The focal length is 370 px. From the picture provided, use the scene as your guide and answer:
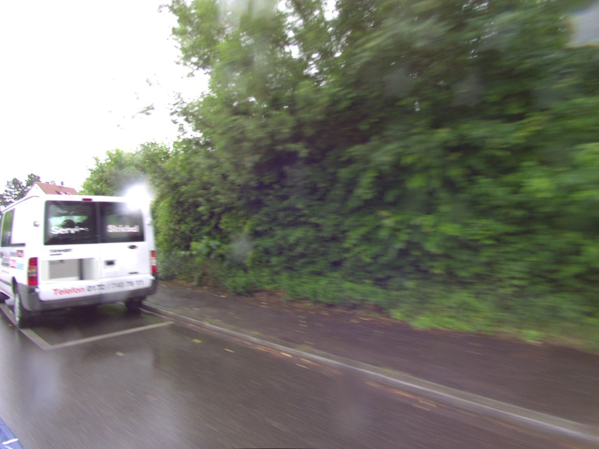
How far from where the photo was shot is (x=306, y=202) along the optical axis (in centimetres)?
667

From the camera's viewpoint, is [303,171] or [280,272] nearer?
[303,171]

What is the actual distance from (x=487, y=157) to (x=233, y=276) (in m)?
5.07

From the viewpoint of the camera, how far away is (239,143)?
6090 millimetres

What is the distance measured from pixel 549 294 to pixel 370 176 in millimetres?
2599

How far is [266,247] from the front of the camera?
742 cm

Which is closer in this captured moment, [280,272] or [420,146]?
[420,146]

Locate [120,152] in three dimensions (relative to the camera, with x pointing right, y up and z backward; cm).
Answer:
(-636, 250, -1285)

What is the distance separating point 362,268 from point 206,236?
13.6 feet

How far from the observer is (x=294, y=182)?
274 inches

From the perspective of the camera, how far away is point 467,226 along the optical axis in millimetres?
4903

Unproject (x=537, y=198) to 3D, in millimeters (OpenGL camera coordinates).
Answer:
(2846, 309, -4673)

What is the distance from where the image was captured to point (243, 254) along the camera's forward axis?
7997mm

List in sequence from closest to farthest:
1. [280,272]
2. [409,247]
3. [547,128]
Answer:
[547,128] → [409,247] → [280,272]

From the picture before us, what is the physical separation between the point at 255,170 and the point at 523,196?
4402 millimetres

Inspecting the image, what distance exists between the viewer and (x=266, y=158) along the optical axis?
6.99m

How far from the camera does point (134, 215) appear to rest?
6567 millimetres

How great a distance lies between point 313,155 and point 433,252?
9.21 feet

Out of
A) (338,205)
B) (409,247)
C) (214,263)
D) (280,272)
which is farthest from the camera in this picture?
(214,263)

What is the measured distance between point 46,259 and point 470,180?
19.2 ft

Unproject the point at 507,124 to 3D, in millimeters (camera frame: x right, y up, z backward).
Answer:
(2436, 1145, -4546)

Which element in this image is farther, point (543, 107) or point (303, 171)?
point (303, 171)

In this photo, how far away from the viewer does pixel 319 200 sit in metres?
6.89
